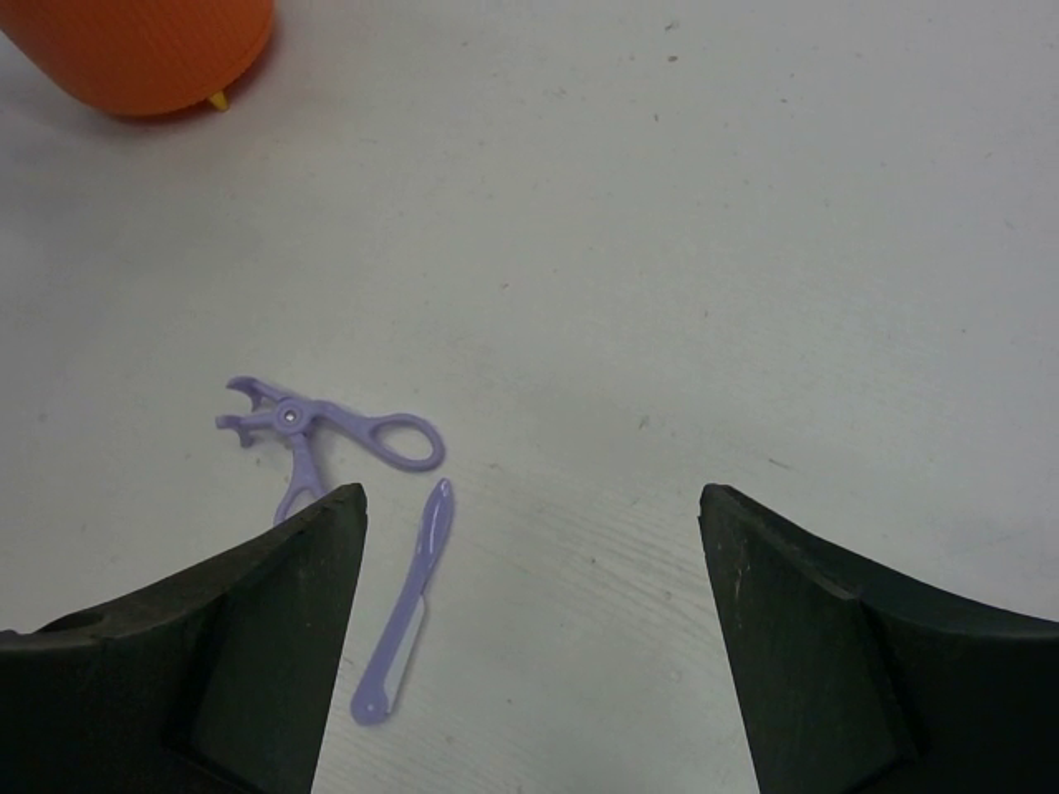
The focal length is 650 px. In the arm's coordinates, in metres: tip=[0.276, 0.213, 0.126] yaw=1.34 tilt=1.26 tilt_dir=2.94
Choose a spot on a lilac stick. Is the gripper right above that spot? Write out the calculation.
Lilac stick: pixel (411, 604)
Where the gripper would land: (563, 589)
Offset right in the image ~ -0.064 m
Offset up in the image ~ -0.006 m
Image right, in the arm's axes = (cos(yaw), sin(yaw)) = (cos(1.34), sin(1.34)) = (0.229, 0.973)
Image up, in the arm's axes = (-sin(yaw), cos(yaw)) = (-0.973, 0.229)
Move = offset right * image right + offset up * image up = -0.064 * (0.229, 0.973) + (-0.006) * (-0.973, 0.229) = (-0.009, -0.064) m
Goal = tip + move = (0.276, 0.213) + (-0.009, -0.064) = (0.267, 0.149) m
Distance to move = sqrt((-0.009)**2 + (-0.064)**2) = 0.065 m
Lined up (within 0.02 m)? 0.065 >= 0.02, so no
